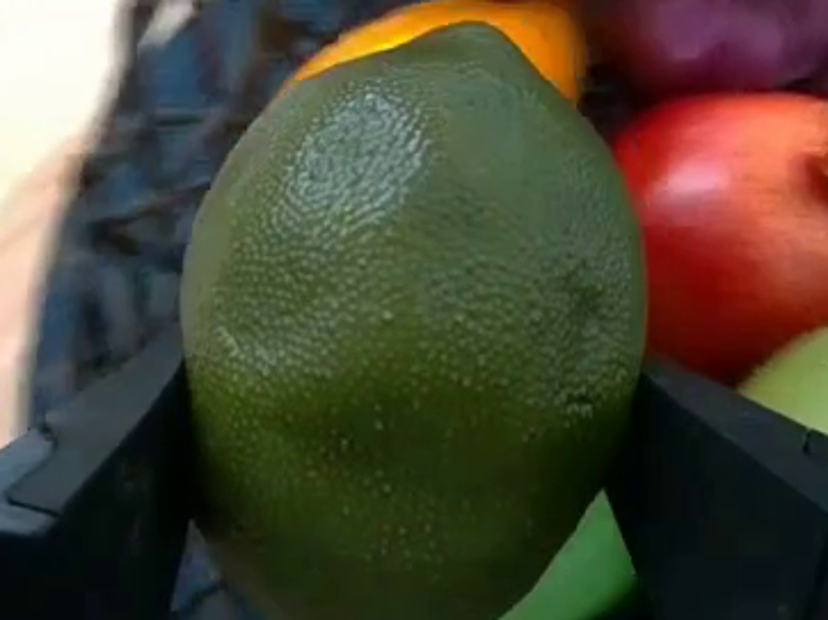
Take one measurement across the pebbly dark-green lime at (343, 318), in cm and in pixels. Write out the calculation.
Physical size: about 5.6 cm
Edges: (181, 318), (643, 318)
Apparent size = 643 - 181 = 462 px
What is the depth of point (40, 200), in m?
0.243
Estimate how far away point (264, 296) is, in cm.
8.3
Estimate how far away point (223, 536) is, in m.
0.090
